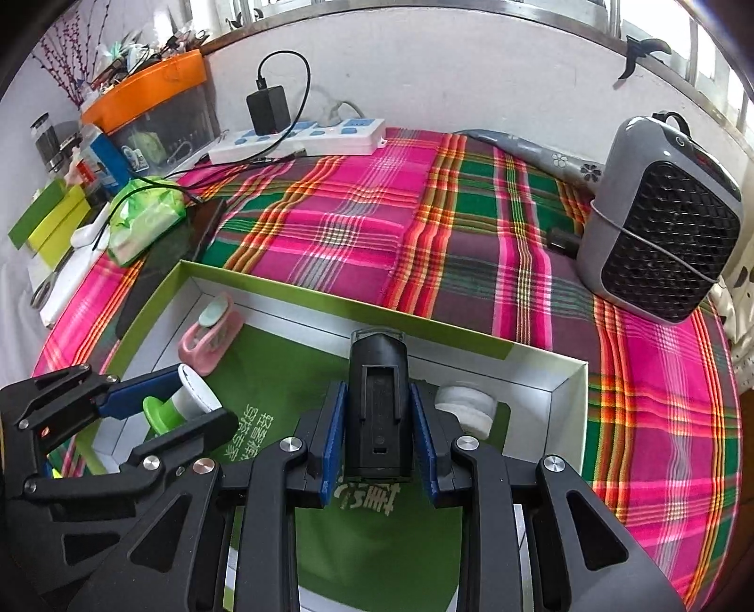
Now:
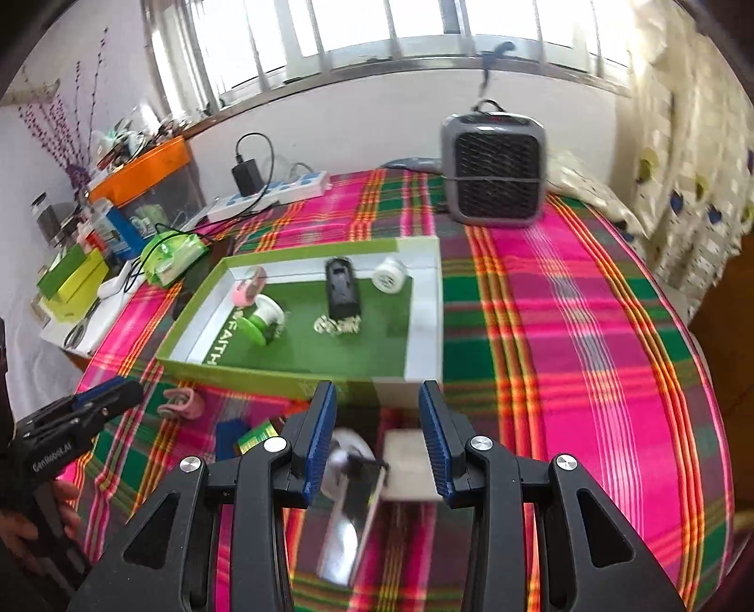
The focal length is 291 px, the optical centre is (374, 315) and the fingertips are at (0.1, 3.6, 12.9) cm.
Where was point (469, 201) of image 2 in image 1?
[618, 265]
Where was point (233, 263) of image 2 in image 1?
[198, 272]
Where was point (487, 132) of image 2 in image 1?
[690, 179]
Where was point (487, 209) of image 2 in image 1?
[635, 287]
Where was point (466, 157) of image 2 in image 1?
[644, 203]
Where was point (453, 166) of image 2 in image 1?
[626, 209]
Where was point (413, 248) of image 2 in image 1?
[530, 362]
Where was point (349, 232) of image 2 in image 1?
[408, 249]
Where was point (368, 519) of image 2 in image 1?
out of view
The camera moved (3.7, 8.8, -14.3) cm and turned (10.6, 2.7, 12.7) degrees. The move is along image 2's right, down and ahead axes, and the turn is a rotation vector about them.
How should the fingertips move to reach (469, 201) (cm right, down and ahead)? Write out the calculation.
Match in image 1: (618, 265)
Lens distortion: too large to triangulate
Depth by eye: about 28.5 cm
Right of the camera: about 10.2 cm
Down from the camera: about -12.3 cm
Offset = (right, down, depth) - fingertips = (10.2, -12.3, 28.5) - (0.1, 3.6, 12.9) = (10.1, -15.9, 15.6) cm
Between the fingers? no
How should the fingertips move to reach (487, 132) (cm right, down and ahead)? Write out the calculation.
Match in image 1: (690, 179)
Lens distortion: too large to triangulate
Depth by eye: about 22.8 cm
Right of the camera: about 11.1 cm
Down from the camera: about -18.1 cm
Offset = (right, down, depth) - fingertips = (11.1, -18.1, 22.8) - (0.1, 3.6, 12.9) = (11.0, -21.7, 9.9) cm
Between the fingers? no
